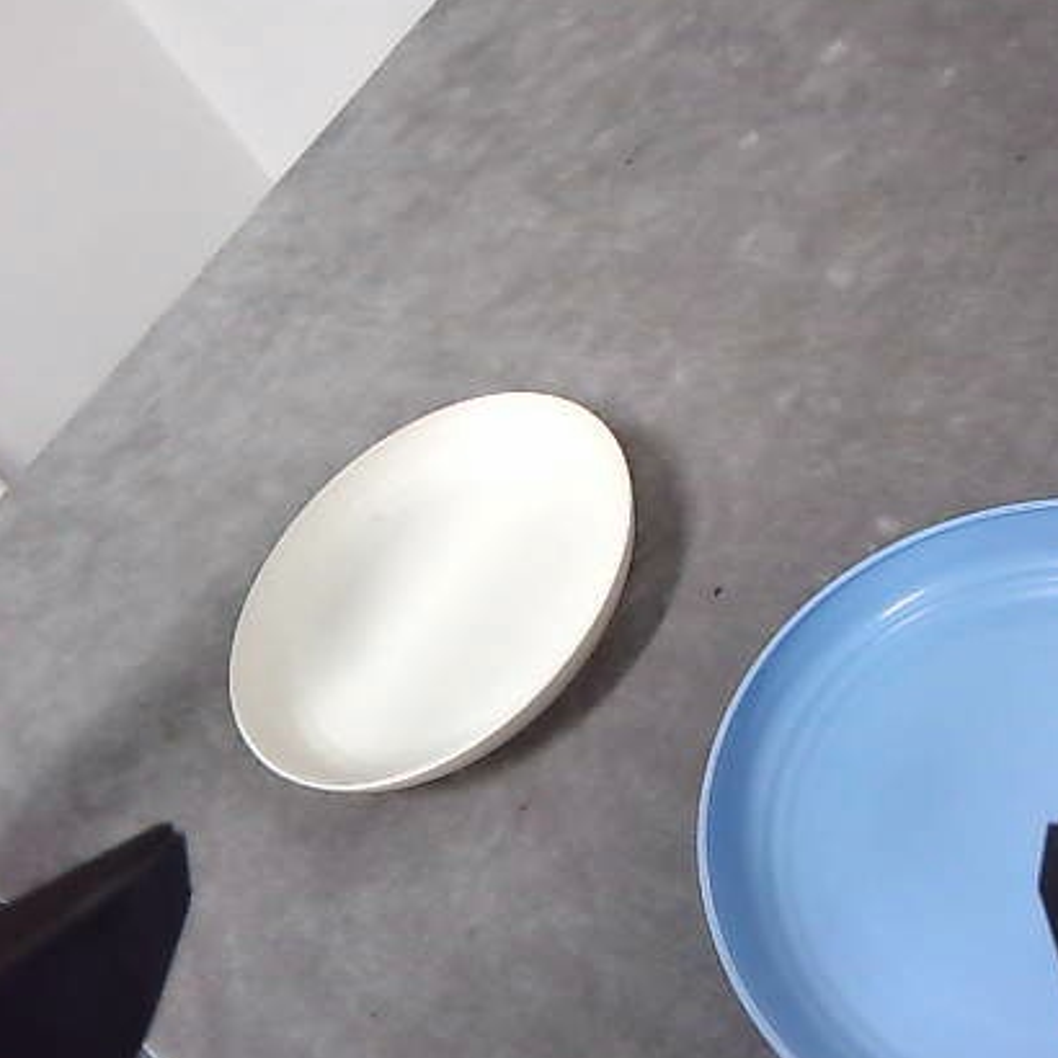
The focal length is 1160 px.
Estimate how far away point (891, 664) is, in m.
0.383
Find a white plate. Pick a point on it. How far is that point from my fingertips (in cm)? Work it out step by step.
Where the fingertips would meet: at (623, 858), depth ≈ 12.3 cm
White plate: at (442, 589), depth ≈ 51.7 cm
Ahead = object depth − fingertip depth = 51.7 − 12.3 = 39.4 cm
Right of the fingertips ≈ -7.8 cm
Down from the fingertips ≈ -2.5 cm
Total distance = √(ahead² + right² + down²) = √(39.4² + (-7.8)² + (-2.5)²) = 40.2 cm
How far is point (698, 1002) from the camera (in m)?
0.359
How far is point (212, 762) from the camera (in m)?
0.528
